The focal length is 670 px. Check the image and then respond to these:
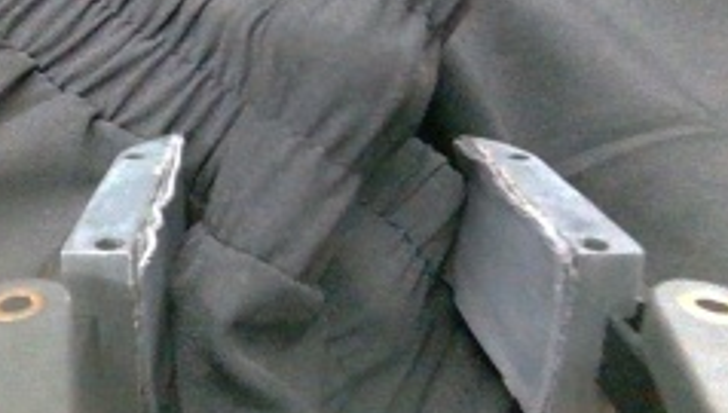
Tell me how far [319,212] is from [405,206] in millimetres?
14

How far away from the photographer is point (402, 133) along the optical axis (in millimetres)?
94

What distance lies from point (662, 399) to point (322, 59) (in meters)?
0.06

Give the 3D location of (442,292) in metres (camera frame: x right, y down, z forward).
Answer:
(0.010, 0.012, 0.098)

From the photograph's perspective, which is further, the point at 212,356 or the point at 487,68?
the point at 487,68

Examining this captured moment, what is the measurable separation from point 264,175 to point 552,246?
3.7 centimetres

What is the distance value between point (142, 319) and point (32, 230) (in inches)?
1.35

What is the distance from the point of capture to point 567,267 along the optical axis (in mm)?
74

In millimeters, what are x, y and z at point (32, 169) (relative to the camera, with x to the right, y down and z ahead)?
(-51, -5, 95)

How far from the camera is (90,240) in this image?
70mm

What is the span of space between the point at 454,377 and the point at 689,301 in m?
0.03

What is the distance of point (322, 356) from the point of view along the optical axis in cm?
9.0

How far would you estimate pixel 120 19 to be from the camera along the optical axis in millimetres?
114

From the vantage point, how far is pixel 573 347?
0.252 ft

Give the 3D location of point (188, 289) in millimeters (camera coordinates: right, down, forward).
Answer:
(-23, 11, 84)

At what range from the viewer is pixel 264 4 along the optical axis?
104mm

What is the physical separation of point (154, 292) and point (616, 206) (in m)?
0.07

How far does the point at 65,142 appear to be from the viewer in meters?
0.10

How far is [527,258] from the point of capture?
8.2 centimetres

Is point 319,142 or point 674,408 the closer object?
point 674,408
